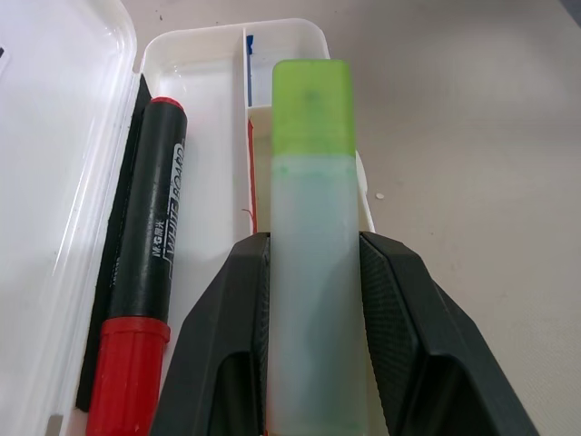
<question>If I'm looking through this camera, how far away is the highlighter seen at x=312, y=245?
A: 144 mm
B: 89 mm</question>
<answer>B</answer>
<question>If I'm looking through this camera, how far away is point x=324, y=99?
A: 104 mm
B: 199 mm</question>
<answer>A</answer>
<question>If I'm looking through this camera, how far away is point x=112, y=198?
A: 45 mm
B: 121 mm
C: 199 mm
D: 74 mm</question>
<answer>B</answer>
